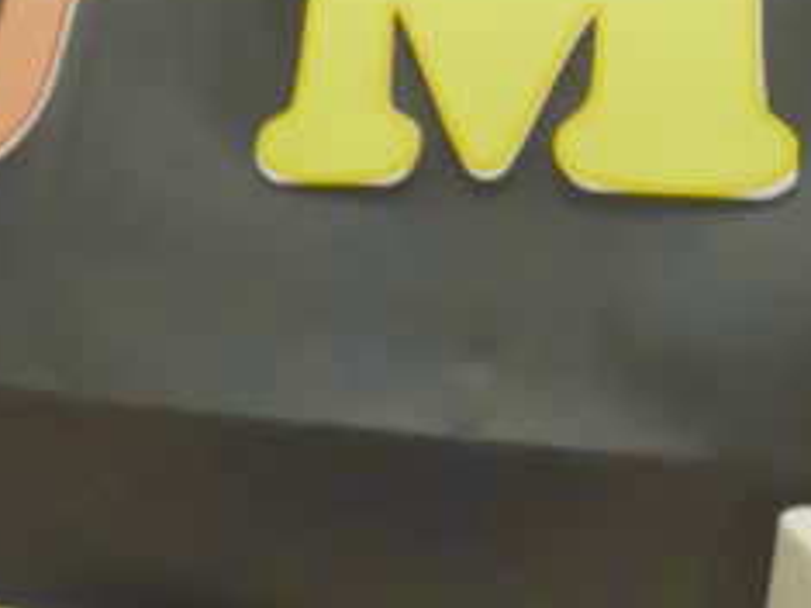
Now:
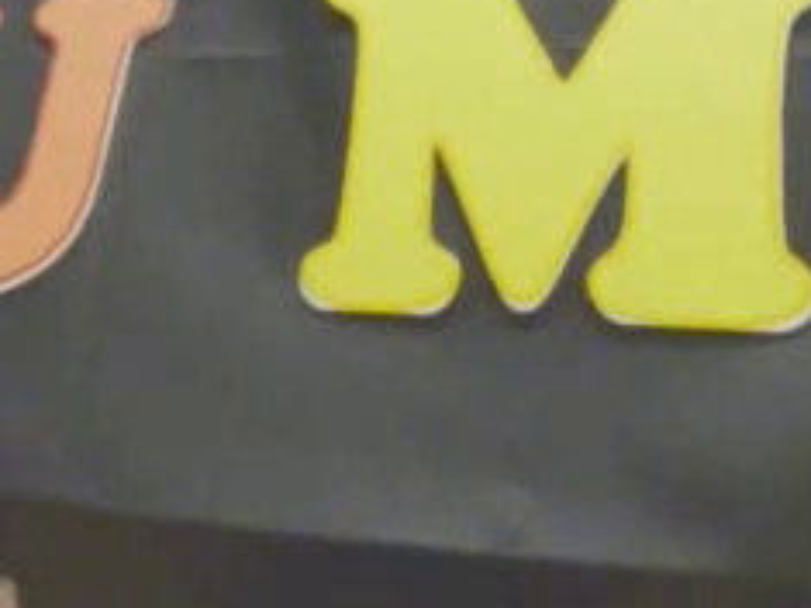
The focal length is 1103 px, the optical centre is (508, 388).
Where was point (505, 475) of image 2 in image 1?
[466, 356]
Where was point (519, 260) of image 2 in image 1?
[482, 125]
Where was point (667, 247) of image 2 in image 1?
[639, 107]
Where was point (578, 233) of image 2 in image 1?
[544, 95]
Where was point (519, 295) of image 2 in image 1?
[482, 161]
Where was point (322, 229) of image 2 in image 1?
[280, 100]
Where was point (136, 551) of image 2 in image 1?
[90, 442]
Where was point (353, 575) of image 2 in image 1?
[308, 465]
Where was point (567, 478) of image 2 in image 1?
[531, 360]
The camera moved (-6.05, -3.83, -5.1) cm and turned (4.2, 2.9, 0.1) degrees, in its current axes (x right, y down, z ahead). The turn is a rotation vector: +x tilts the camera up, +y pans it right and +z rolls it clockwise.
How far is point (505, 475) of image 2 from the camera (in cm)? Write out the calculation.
In image 1: (466, 356)
Lens distortion: too large to triangulate
Depth by eye ~ 74.4 cm
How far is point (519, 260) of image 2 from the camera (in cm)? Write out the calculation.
In image 1: (482, 125)
Lens distortion: too large to triangulate
Depth by eye ~ 75.4 cm
